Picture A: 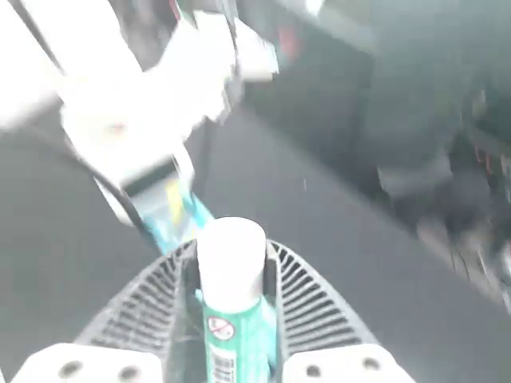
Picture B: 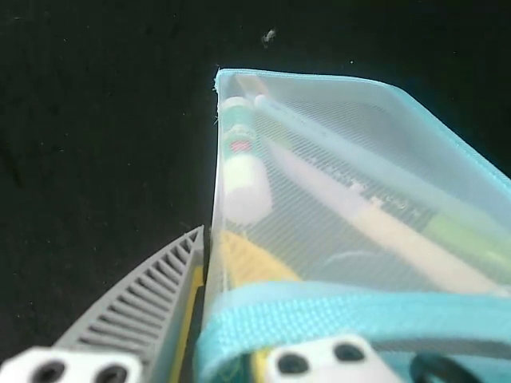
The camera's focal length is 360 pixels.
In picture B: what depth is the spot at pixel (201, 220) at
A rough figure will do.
242 millimeters.

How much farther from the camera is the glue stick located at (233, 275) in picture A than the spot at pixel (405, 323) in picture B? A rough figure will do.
28 millimeters.

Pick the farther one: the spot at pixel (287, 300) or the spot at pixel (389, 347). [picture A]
The spot at pixel (389, 347).

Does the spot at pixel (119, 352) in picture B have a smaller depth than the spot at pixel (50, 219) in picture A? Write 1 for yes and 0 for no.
1

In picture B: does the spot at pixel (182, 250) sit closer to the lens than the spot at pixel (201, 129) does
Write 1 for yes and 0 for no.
1

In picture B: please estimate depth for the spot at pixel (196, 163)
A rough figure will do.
250 millimeters.

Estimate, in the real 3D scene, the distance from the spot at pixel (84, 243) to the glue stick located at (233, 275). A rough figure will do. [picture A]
328 millimeters.

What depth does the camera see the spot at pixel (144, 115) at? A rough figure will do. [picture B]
250 millimeters.

